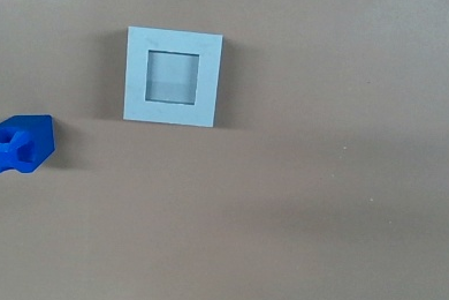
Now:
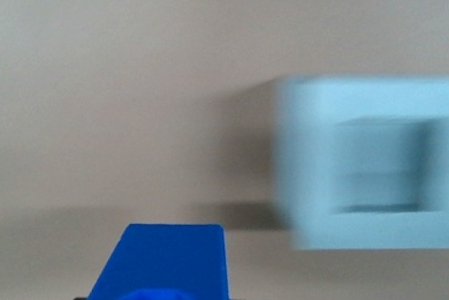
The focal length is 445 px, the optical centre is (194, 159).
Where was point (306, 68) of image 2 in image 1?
[155, 22]
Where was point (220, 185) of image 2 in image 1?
[99, 90]
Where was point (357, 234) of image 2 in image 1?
[157, 115]
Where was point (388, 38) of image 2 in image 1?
[206, 8]
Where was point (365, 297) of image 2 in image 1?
[187, 171]
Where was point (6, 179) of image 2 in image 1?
out of view
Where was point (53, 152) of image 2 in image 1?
out of view
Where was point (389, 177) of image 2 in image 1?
[178, 85]
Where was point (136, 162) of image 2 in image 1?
[47, 70]
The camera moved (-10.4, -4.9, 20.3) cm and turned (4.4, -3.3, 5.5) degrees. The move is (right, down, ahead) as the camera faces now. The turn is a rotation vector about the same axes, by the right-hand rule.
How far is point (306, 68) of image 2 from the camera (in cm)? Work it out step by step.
In image 1: (155, 22)
Lens distortion: small
Without the rotation = (155, 22) rotated by (-4.4, 3.3, -5.5) degrees = (170, 62)
Parallax in x = 170 − 306 = -136 px
Pixels from centre = 170 − 194 = -24 px
Depth = (focal length × move right − pixels from centre × move ahead) / parallax = (445 × (-10.4) − (-24) × 20.3) / (-136) = (-4628 − (-487.2)) / (-136) = -4140.8 / (-136) = 30.4 cm
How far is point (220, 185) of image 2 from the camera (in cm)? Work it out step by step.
In image 1: (99, 90)
Lens distortion: small
Without the rotation = (99, 90) rotated by (-4.4, 3.3, -5.5) degrees = (122, 133)
Parallax in x = 122 − 220 = -98 px
Pixels from centre = 122 − 194 = -72 px
Depth = (focal length × move right − pixels from centre × move ahead) / parallax = (445 × (-10.4) − (-72) × 20.3) / (-98) = (-4628 − (-1461.6)) / (-98) = -3166.4 / (-98) = 32.3 cm
